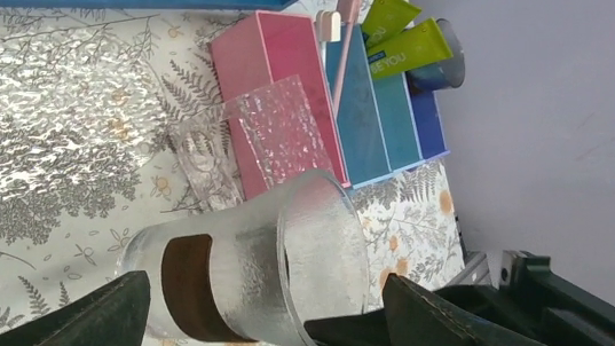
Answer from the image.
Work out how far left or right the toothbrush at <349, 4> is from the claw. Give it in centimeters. I need to move sideways to line up with the toothbrush at <349, 4>, and the move is 7.9 cm to the right.
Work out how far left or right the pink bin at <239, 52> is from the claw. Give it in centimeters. I need to move sideways to line up with the pink bin at <239, 52>, and the move is 2.8 cm to the left.
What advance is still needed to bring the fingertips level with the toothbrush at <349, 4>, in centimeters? The approach depth from the fingertips to the toothbrush at <349, 4> is about 37.9 cm.
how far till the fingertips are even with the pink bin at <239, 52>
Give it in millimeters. Along the gripper's pointing direction, the pink bin at <239, 52> lies ahead of the fingertips by 296 mm.
